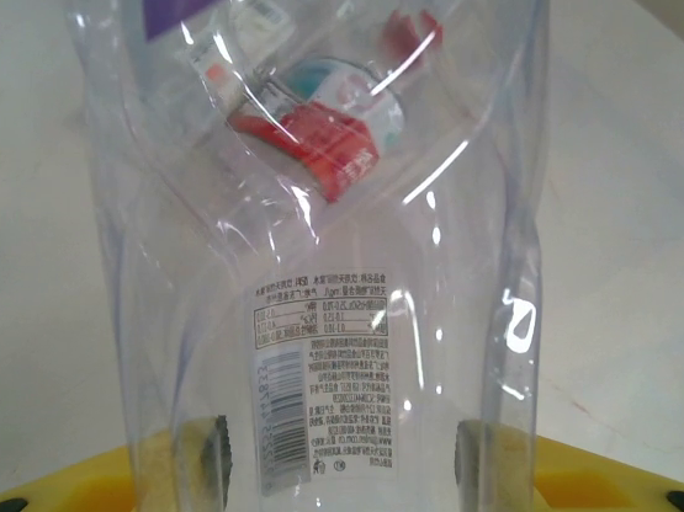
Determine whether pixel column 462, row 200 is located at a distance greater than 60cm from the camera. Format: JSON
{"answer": false}
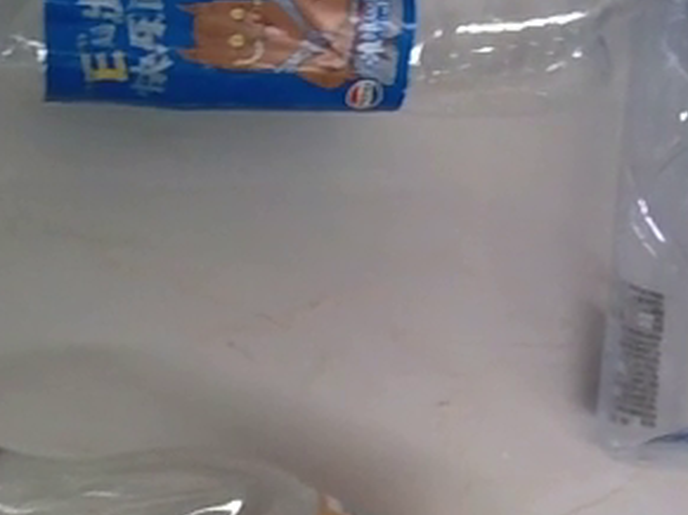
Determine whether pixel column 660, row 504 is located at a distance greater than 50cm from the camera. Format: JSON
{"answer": false}
